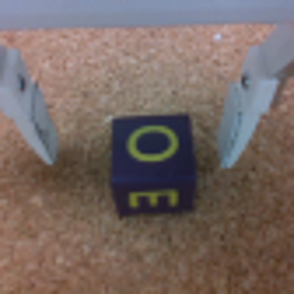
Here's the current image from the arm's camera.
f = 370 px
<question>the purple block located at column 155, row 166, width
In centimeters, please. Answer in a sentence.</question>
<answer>The real-world width of the purple block located at column 155, row 166 is close to 3.2 centimeters.</answer>
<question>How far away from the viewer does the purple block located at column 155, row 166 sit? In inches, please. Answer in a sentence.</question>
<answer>The distance between the lens and the purple block located at column 155, row 166 is 5.7 inches.</answer>
